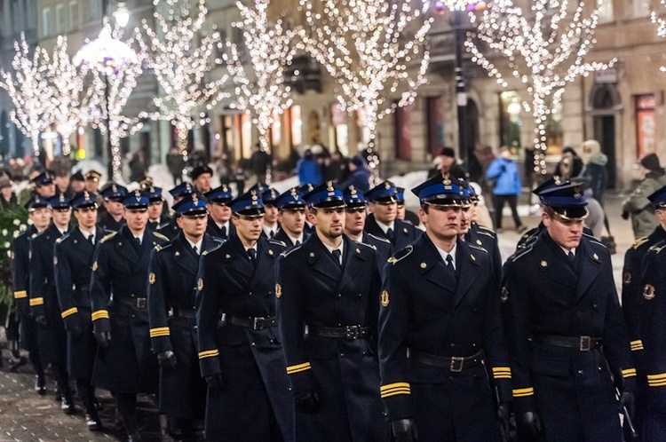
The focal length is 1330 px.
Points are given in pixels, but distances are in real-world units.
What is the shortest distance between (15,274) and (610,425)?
29.3 ft

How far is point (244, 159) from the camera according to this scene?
47.9 m

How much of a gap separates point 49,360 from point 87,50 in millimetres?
12648

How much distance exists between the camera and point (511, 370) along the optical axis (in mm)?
7379

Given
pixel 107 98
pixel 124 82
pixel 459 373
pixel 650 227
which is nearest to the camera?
pixel 459 373

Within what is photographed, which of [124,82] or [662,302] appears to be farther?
[124,82]

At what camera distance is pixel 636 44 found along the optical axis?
34031 mm

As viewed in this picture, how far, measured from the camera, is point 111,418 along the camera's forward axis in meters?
12.9

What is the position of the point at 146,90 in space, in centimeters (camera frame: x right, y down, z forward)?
(-880, -616, 6253)

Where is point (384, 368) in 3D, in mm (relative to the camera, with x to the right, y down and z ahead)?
(277, 801, 7199)

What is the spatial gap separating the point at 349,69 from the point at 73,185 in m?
23.6

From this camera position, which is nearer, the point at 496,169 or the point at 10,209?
the point at 10,209

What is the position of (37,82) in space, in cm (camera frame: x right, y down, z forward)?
(-1333, -623, 6000)

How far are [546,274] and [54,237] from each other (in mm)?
7582

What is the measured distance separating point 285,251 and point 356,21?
1094 inches

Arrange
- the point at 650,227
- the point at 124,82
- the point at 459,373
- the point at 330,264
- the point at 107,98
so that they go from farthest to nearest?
the point at 124,82 → the point at 107,98 → the point at 650,227 → the point at 330,264 → the point at 459,373

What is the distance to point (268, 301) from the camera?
9.81 metres

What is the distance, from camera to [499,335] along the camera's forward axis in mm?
7398

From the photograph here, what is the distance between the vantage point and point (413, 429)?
7.08m

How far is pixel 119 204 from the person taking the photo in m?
13.8

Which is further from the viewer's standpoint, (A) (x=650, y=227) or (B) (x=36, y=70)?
(B) (x=36, y=70)

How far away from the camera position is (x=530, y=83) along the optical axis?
3531 centimetres

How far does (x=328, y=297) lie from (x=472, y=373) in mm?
1513
